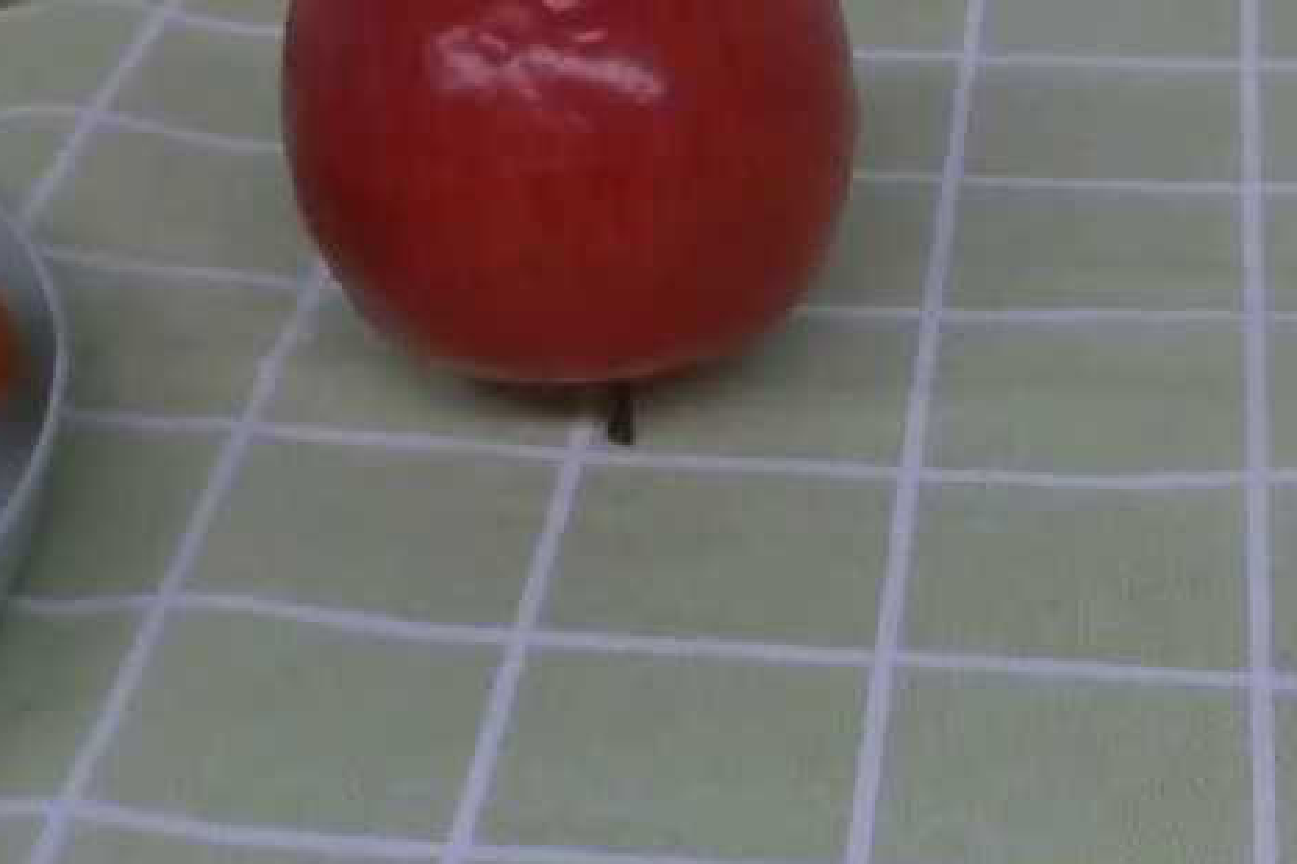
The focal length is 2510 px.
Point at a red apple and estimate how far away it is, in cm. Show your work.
Position in the image: (567, 73)
Edges: (281, 98), (856, 98)
Apparent size = 856 - 281 = 575 px
Actual size ≈ 7.7 cm
Distance from the camera = focal length * actual size / apparent size = 2510 * 7.7 / 575 = 33.6 cm
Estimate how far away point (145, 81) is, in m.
0.44
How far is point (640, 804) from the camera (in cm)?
30.8
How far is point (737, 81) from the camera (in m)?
0.32
